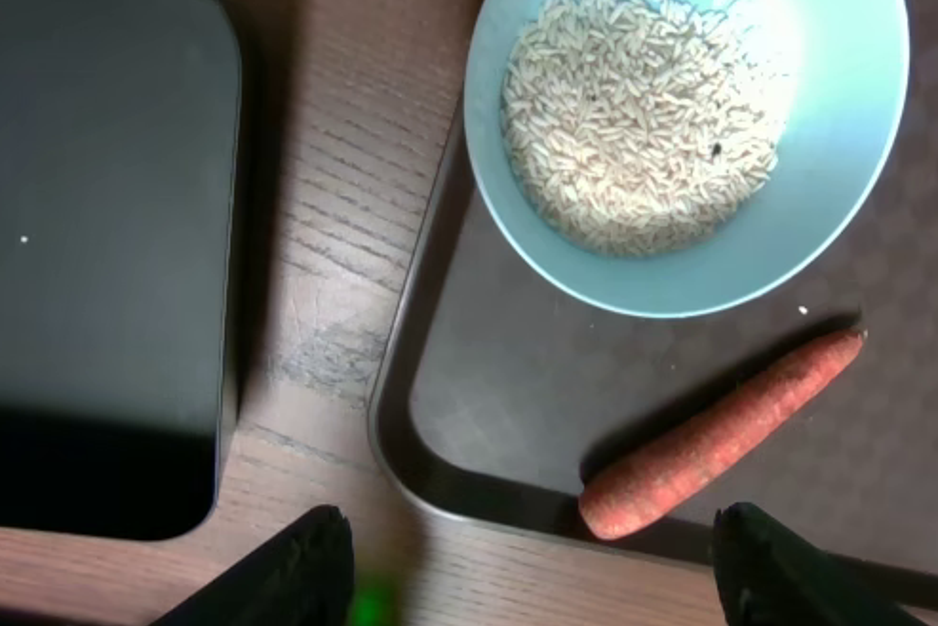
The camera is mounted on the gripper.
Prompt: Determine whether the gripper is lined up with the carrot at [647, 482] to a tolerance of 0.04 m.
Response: no

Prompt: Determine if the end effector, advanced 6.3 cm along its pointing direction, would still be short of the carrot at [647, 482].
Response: yes

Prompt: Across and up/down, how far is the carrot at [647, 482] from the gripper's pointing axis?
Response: 0.047 m right and 0.092 m down

